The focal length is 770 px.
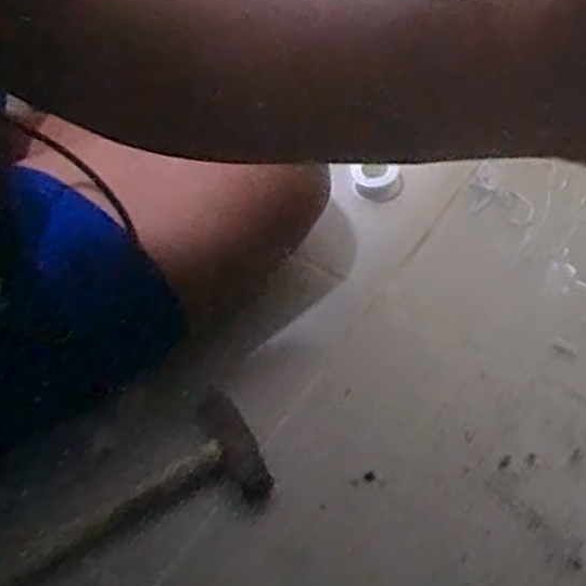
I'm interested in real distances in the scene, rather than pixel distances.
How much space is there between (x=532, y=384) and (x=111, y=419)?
1.103 ft

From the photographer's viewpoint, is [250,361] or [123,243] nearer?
[123,243]

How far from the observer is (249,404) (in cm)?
64.0

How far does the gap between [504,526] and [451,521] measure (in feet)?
0.128

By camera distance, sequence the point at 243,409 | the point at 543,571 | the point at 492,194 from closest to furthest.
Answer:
the point at 543,571 → the point at 243,409 → the point at 492,194

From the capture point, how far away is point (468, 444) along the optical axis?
0.595 m

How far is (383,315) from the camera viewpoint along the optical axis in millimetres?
685

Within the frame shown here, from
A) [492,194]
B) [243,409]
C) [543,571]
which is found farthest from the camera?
[492,194]

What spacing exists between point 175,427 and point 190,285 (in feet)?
0.393

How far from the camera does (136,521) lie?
59.7cm

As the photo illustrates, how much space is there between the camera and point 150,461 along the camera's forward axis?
24.17 inches

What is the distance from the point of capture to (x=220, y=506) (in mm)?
601

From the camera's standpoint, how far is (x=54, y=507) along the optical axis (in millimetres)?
587

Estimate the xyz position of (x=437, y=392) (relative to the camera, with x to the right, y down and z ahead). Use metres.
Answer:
(0.120, 0.082, 0.630)

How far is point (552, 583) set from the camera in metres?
0.535

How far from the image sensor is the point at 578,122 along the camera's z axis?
248 millimetres

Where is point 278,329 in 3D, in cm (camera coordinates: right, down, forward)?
(-1.2, 3.2, 68.1)

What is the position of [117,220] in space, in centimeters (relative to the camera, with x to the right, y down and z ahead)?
(-13.0, -5.4, 59.8)

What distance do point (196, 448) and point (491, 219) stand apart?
0.351 metres

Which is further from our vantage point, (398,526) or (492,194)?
(492,194)

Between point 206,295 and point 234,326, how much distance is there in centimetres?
10.0

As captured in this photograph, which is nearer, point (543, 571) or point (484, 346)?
point (543, 571)
